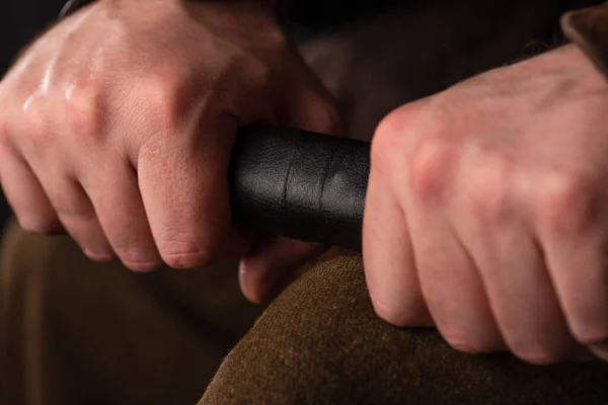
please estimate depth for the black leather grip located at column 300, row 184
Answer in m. 0.368
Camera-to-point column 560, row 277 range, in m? 0.289
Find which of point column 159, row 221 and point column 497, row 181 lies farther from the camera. point column 159, row 221
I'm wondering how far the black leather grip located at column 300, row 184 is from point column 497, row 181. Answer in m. 0.090
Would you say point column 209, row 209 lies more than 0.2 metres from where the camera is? Yes.
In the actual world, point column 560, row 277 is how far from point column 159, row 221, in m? 0.161
